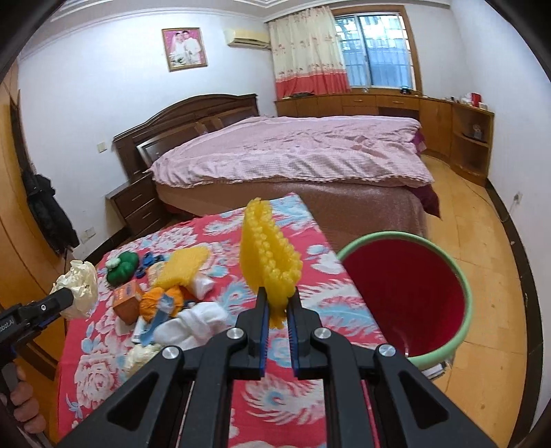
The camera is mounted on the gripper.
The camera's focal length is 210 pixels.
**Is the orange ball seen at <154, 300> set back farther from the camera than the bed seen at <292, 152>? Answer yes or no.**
No

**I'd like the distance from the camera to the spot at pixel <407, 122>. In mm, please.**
Around 1360 mm.

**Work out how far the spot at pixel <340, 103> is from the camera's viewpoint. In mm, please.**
Around 2473 mm.

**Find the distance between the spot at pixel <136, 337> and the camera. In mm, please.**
Close to 218 mm.

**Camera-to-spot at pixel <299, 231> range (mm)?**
Approximately 373 mm.

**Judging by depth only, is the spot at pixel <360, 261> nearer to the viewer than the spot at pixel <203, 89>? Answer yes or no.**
Yes

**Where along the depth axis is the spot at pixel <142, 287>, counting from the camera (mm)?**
Somewhere near 328 mm.

